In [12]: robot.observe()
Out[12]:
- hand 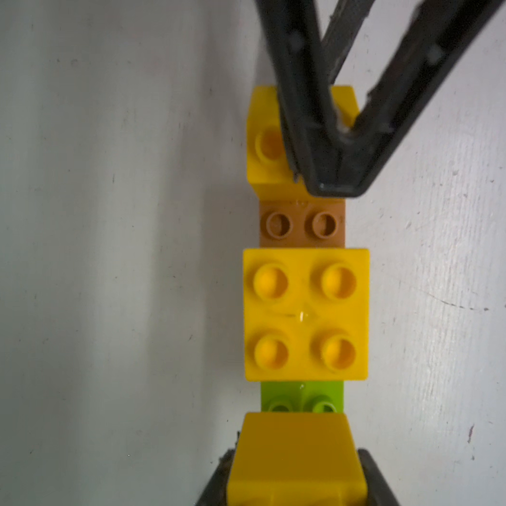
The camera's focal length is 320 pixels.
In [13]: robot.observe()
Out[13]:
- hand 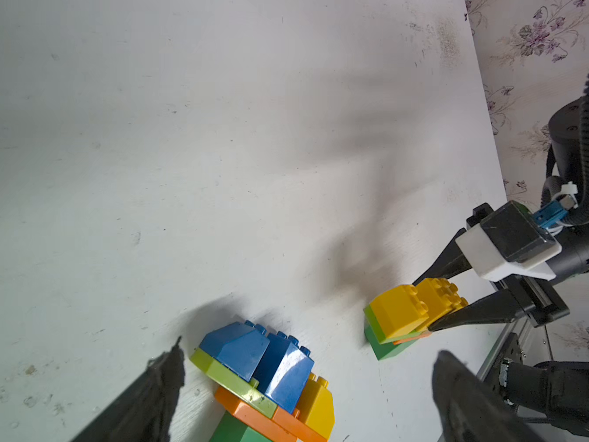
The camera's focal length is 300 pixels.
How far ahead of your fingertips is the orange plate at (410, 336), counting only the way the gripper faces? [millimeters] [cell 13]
141
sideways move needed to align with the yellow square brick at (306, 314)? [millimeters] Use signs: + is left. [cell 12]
-2
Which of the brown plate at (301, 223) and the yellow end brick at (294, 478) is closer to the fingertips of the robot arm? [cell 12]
yellow end brick
